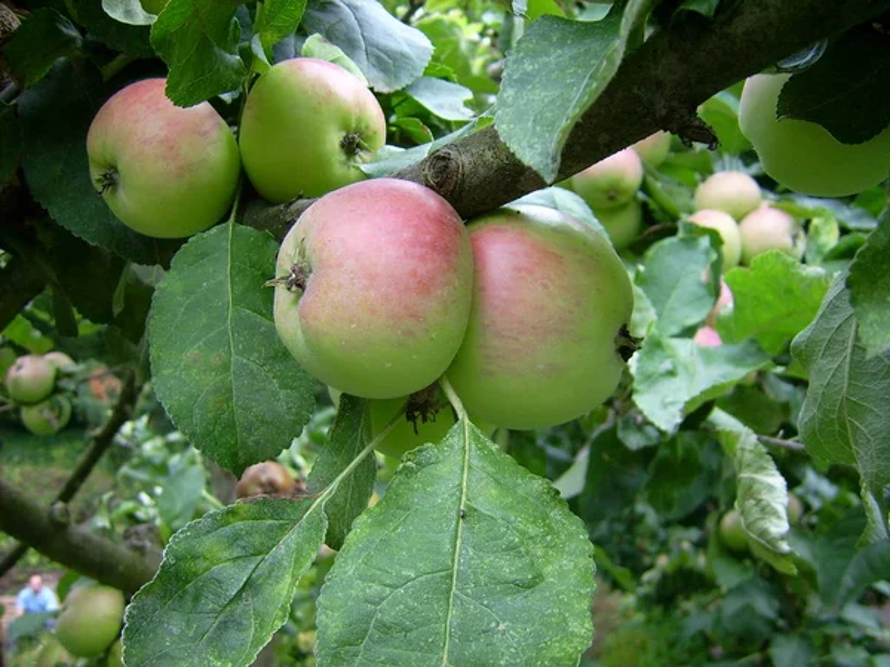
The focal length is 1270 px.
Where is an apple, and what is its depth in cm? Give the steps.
Location: (542, 320)
Opposite edges: (530, 427), (554, 211)
Size in pixels = √((554 - 530)² + (427 - 211)²) = 217 px
True size ≈ 6.7 cm
Distance from the camera = focal length · true size / size in pixels = 1270 · 6.7 / 217 = 39.2 cm
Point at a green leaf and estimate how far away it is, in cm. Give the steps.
Location: (227, 350)
Opposite edges: (206, 231), (245, 466)
Size in pixels = √((245 - 206)² + (466 - 231)²) = 238 px
True size ≈ 7.9 cm
Distance from the camera = focal length · true size / size in pixels = 1270 · 7.9 / 238 = 42.2 cm
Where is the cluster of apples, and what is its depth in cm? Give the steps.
Location: (208, 156)
Opposite edges: (92, 177), (383, 114)
Size in pixels = √((383 - 92)² + (177 - 114)²) = 298 px
True size ≈ 10.5 cm
Distance from the camera = focal length · true size / size in pixels = 1270 · 10.5 / 298 = 44.7 cm
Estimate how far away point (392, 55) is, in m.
0.524
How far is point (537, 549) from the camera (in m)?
0.360
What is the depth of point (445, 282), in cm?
37.4
